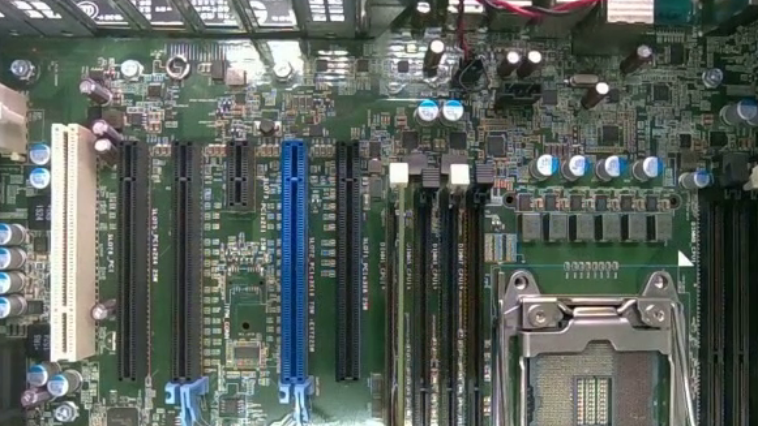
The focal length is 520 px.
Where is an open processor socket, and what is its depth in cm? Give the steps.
Pixel: (599, 395)
Edges: (493, 400), (692, 402)
Apparent size = sqrt((692 - 493)^2 + (402 - 400)^2) = 199 px
True size: about 7.9 cm
Depth = focal length * true size / apparent size = 520 * 7.9 / 199 = 20.6 cm
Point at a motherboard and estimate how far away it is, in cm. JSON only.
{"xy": [251, 330], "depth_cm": 19.8}
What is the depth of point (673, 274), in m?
0.202
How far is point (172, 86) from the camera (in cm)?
19.8
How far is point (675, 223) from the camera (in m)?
0.203
